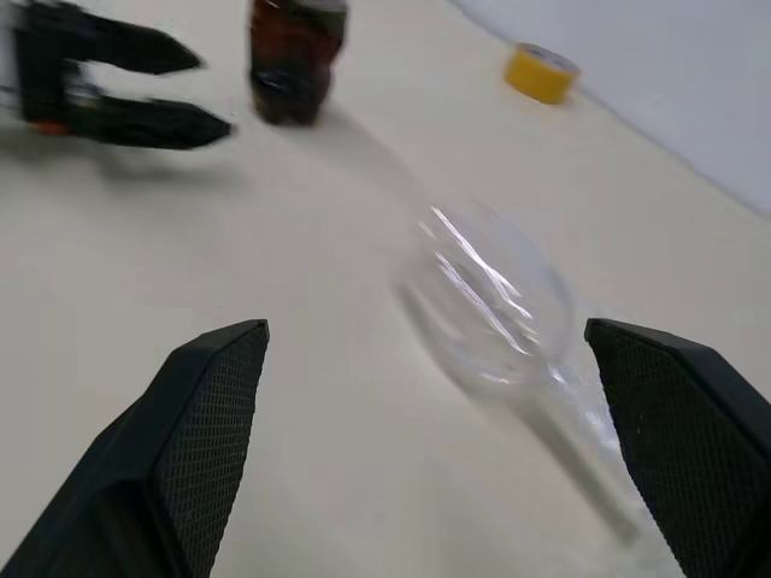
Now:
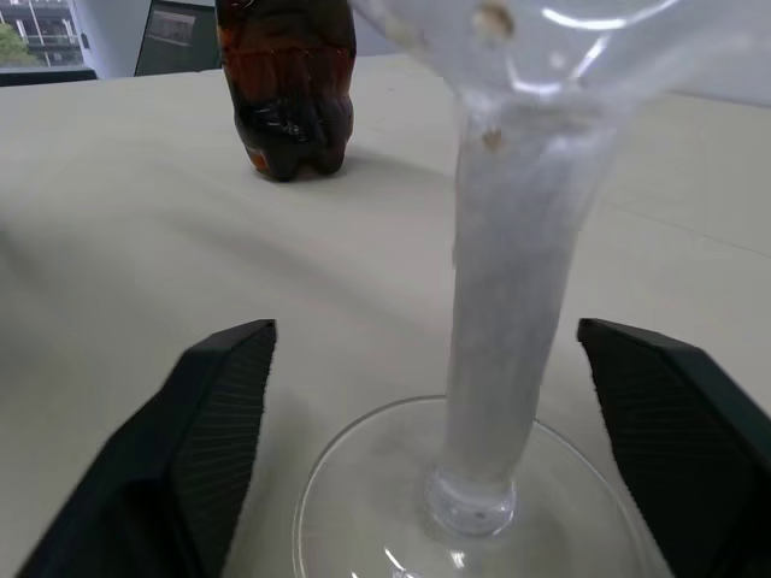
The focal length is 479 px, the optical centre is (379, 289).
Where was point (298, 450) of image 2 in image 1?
[247, 288]
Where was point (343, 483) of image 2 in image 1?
[265, 307]
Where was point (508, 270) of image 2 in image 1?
moved
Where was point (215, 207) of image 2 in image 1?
hidden
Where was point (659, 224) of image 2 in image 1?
[497, 213]
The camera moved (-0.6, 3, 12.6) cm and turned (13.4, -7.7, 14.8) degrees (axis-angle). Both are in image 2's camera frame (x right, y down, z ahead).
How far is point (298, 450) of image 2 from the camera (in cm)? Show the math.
Same point in image 1: (247, 288)
Lens distortion: small
With the camera's turn undone = (247, 288) rotated by (-13.4, 7.7, -14.8) degrees = (329, 426)
Parallax in x = 329 - 298 = 31 px
Pixels from centre = 329 - 379 = -50 px
Depth = (focal length * move right - pixels from centre * move ahead) / parallax = (479 * (-0.6) - (-50) * 12.6) / 31 = (-287.4 - (-630)) / 31 = 342.6 / 31 = 11.1 cm
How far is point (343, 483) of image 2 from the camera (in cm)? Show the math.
Same point in image 1: (265, 307)
Lens distortion: small
With the camera's turn undone = (265, 307) rotated by (-13.4, 7.7, -14.8) degrees = (351, 441)
Parallax in y = 441 - 483 = -42 px
Pixels from centre = 441 - 289 = 152 px
Depth = (focal length * move down - pixels from centre * move ahead) / parallax = (479 * 3 - 152 * 12.6) / (-42) = (1437 - 1915.2) / (-42) = -478.2 / (-42) = 11.4 cm
